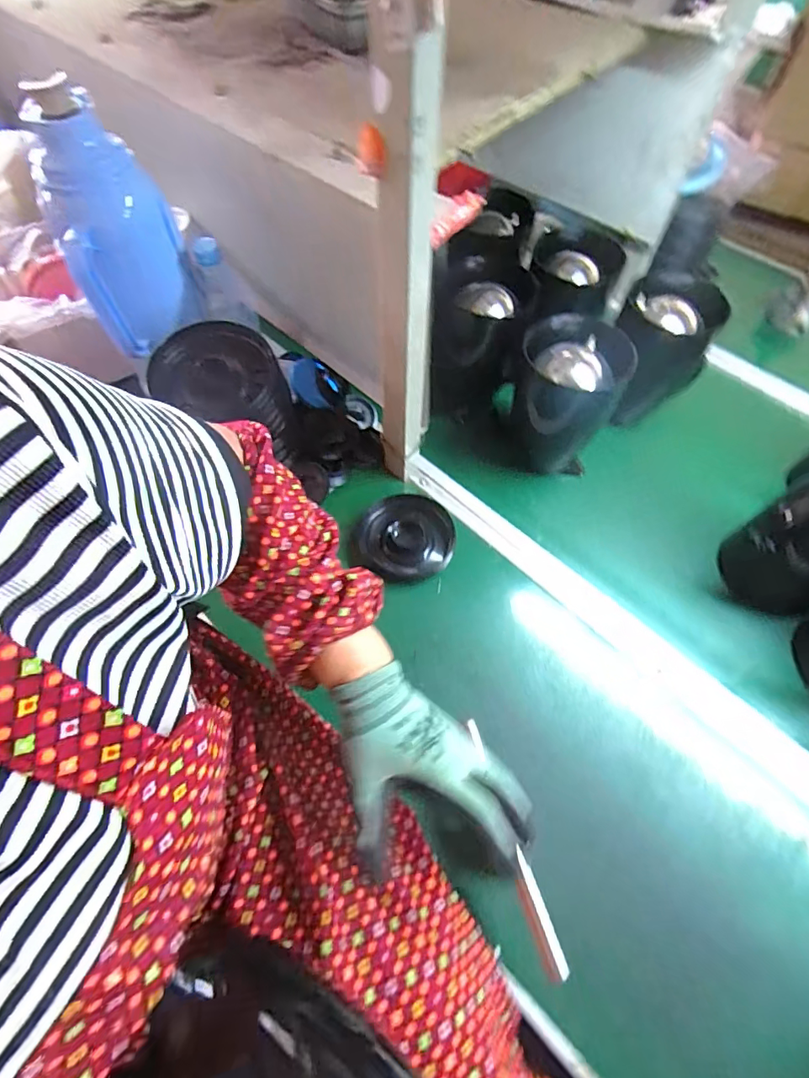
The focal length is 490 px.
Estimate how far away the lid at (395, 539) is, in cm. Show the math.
Edges: (346, 539), (456, 539)
Actual size ≈ 14.4 cm
Size in the image = 456 - 346 = 110 px
Distance from the camera = focal length × actual size / size in the image = 490 × 14.4 / 110 = 64.1 cm
